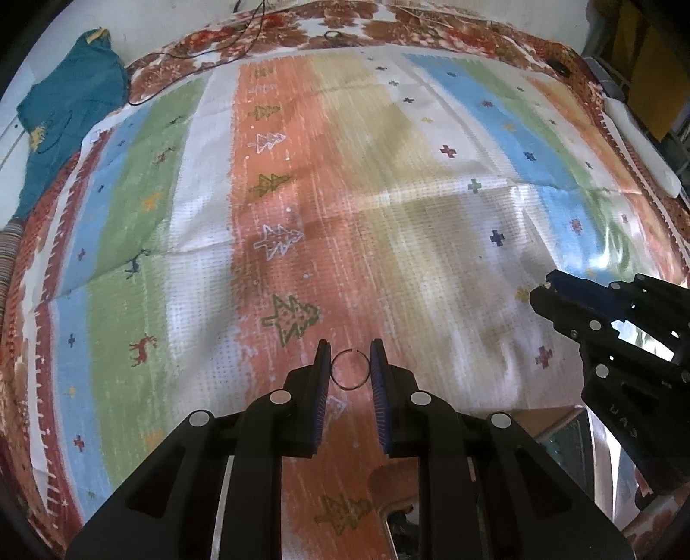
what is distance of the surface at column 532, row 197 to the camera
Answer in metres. 0.224
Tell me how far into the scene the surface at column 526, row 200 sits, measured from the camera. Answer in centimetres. 22.3
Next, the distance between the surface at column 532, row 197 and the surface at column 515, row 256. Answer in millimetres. 84
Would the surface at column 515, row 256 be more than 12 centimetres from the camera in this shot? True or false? True.
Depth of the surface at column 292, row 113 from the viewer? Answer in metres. 0.269
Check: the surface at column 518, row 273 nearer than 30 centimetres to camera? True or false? True.
